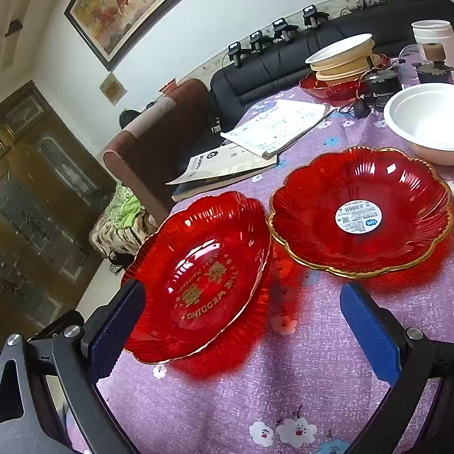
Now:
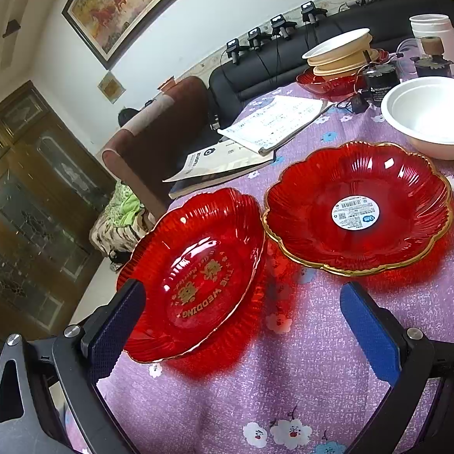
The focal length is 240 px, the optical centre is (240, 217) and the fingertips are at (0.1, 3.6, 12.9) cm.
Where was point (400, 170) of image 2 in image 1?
[402, 175]
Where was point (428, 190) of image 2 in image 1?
[429, 195]
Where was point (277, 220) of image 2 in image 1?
[282, 224]
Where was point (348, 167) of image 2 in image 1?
[351, 172]
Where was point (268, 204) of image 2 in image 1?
[274, 207]
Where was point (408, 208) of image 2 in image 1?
[410, 212]
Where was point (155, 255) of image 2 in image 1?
[159, 257]
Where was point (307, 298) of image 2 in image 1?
[312, 299]
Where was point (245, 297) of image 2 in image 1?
[251, 299]
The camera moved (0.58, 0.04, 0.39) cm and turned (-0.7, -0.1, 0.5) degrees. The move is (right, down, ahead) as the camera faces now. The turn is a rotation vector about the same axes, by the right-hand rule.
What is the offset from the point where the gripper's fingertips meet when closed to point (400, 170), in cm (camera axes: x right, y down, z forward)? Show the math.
Same point in image 1: (402, 175)
Lens distortion: too large to triangulate
Estimated depth ~ 18.2 cm
Right of the camera ~ 14.7 cm
Down from the camera ~ -4.4 cm
Offset = (right, down, depth) - fingertips = (14.7, -4.4, 18.2) - (0.1, 3.6, 12.9) = (14.6, -8.0, 5.3) cm
If I closed now, would that point be between the fingertips? no
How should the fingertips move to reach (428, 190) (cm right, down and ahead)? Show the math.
Same point in image 1: (429, 195)
Lens distortion: too large to triangulate
Estimated depth ~ 15.0 cm
Right of the camera ~ 15.3 cm
Down from the camera ~ -2.2 cm
Offset = (right, down, depth) - fingertips = (15.3, -2.2, 15.0) - (0.1, 3.6, 12.9) = (15.2, -5.8, 2.1) cm
If I closed now, would that point be between the fingertips? no
